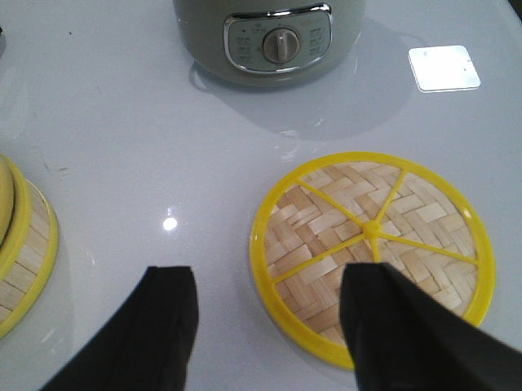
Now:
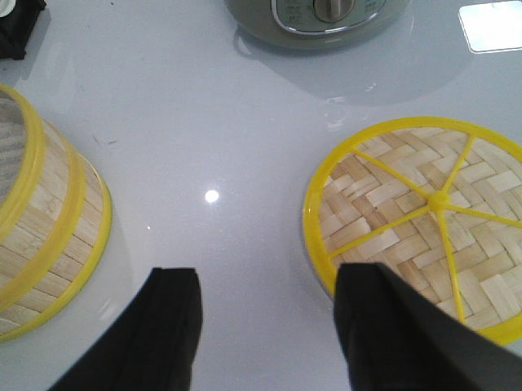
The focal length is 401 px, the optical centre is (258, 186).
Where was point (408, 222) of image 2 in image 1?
[345, 249]
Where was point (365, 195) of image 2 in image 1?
[308, 223]
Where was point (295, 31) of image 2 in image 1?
[247, 69]
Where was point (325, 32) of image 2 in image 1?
[276, 71]
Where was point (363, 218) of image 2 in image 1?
[305, 245]
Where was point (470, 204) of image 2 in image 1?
[400, 233]
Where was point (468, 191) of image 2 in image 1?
[399, 220]
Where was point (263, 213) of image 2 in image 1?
[212, 240]
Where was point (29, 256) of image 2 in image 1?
out of view
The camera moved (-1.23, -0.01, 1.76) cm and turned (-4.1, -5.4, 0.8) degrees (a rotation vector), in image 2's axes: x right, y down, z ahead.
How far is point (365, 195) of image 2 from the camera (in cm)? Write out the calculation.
Match in image 1: (308, 223)
Lens distortion: small
Without the rotation = (308, 223) rotated by (4.1, 5.4, -0.8) degrees = (347, 194)
Parallax in x = 347 - 365 = -18 px
Pixels from centre = 347 - 258 = 89 px
Depth = (focal length * move right - pixels from centre * move ahead) / parallax = (401 * (-1.23) - 89 * 1.76) / (-18) = (-493.23 - 156.64) / (-18) = -649.87 / (-18) = 36.1 cm
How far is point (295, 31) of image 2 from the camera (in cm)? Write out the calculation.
Match in image 1: (247, 69)
Lens distortion: small
Without the rotation = (247, 69) rotated by (4.1, 5.4, -0.8) degrees = (283, 37)
Parallax in x = 283 - 295 = -12 px
Pixels from centre = 283 - 258 = 25 px
Depth = (focal length * move right - pixels from centre * move ahead) / parallax = (401 * (-1.23) - 25 * 1.76) / (-12) = (-493.23 - 44) / (-12) = -537.23 / (-12) = 44.8 cm
